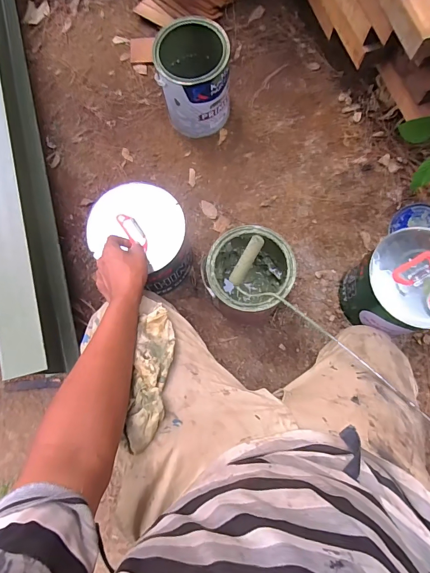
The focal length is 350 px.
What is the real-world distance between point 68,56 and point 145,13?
10.16 inches

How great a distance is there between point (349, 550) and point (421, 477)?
0.29 m

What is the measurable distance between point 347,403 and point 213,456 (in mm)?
230

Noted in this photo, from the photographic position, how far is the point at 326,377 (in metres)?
0.59

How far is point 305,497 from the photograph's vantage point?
0.33 metres

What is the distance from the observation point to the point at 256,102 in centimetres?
93.8

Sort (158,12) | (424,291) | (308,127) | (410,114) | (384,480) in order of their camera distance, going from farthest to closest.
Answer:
(158,12) → (308,127) → (410,114) → (424,291) → (384,480)

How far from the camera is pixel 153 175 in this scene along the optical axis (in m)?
0.89

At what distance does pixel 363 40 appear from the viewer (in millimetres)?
753

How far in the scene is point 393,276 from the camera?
2.071ft

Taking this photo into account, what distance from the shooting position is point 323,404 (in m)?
0.53

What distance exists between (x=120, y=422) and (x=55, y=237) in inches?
20.62

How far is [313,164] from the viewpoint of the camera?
890mm

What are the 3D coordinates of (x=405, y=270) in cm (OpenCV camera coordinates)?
(34.4, -2.9, 62.9)

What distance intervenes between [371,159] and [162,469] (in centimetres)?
83.9

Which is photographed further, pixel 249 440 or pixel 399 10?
pixel 399 10

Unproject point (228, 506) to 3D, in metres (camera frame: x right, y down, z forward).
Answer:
(0.013, 0.206, 0.325)

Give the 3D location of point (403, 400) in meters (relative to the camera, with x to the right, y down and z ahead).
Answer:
(0.299, 0.181, 0.551)

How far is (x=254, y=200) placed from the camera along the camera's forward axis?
0.88m

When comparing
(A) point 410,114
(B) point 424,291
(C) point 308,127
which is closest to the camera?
(B) point 424,291

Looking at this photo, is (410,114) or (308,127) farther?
(308,127)

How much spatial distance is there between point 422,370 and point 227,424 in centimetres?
53.5

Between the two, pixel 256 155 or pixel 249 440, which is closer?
pixel 249 440
